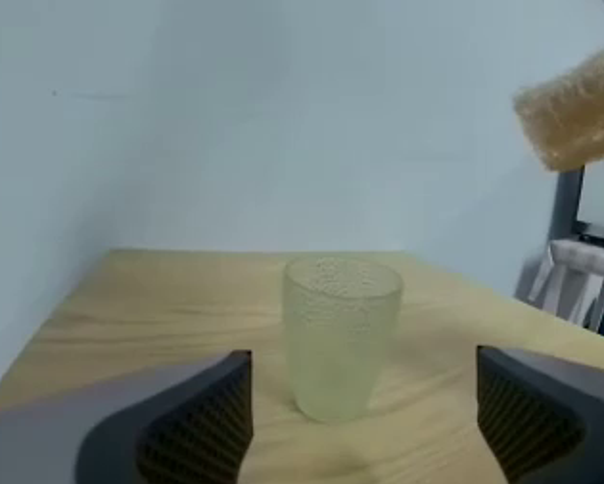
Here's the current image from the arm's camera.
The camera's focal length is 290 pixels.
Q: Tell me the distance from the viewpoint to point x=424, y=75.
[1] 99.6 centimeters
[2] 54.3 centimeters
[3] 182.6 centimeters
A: [2] 54.3 centimeters
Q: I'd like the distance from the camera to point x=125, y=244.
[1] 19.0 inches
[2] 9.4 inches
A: [1] 19.0 inches
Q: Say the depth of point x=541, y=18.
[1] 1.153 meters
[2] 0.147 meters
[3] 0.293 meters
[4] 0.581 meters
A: [4] 0.581 meters
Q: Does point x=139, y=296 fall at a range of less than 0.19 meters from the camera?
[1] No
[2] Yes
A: [1] No
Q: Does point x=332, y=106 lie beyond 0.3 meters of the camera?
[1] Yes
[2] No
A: [1] Yes
